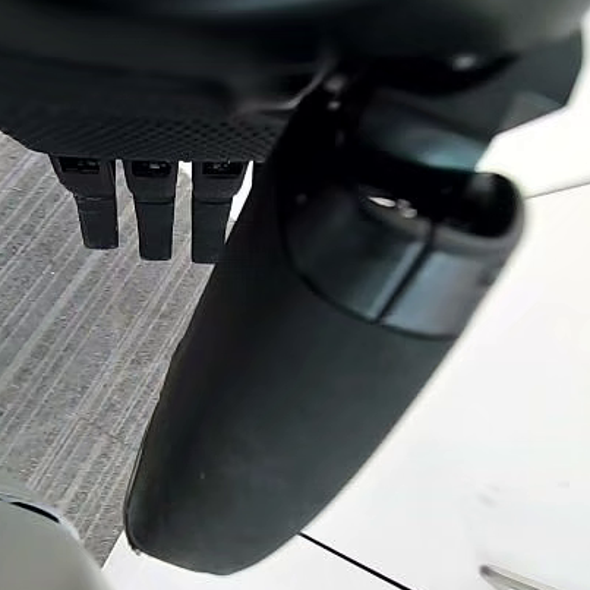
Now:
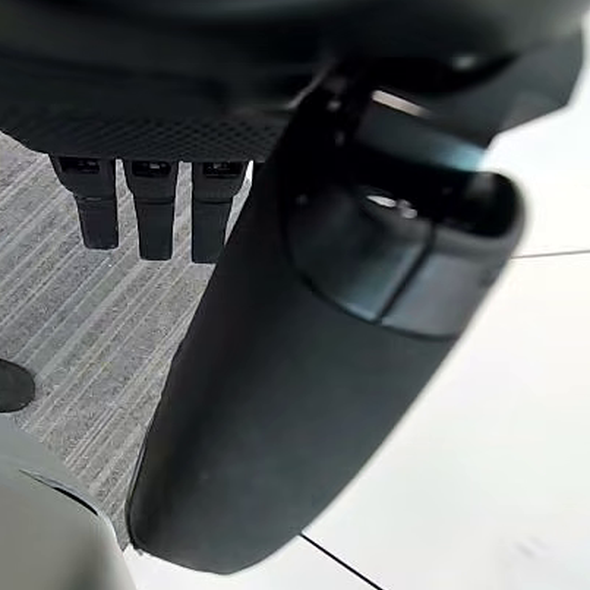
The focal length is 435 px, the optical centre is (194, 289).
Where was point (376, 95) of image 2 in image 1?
moved
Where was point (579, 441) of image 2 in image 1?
[523, 381]
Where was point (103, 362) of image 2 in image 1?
[57, 374]
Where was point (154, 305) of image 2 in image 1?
[105, 309]
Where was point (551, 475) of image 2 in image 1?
[500, 418]
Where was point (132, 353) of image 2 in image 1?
[87, 361]
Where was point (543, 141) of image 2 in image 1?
hidden
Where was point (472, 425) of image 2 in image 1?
hidden
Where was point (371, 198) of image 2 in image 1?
on the gripper
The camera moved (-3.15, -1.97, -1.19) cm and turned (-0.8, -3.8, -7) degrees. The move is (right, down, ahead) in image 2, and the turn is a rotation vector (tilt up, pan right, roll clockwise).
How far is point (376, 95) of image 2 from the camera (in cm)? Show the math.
Match in image 1: it moved, so can't triangulate
Estimated depth ≈ 4.6 cm
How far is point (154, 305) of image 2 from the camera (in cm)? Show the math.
Match in image 1: (105, 309)
Lens distortion: small
With the camera's turn undone = (105, 309) rotated by (0.8, 3.8, 7) degrees = (133, 294)
Disparity in x = 133 - 154 = -21 px
Pixels from centre = 133 - 194 = -61 px
Depth = (focal length · move right - pixels from centre · move ahead) / disparity = (435 · (-3.15) - (-61) · (-1.19)) / (-21) = (-1370.25 - 72.59) / (-21) = -1442.84 / (-21) = 68.7 cm
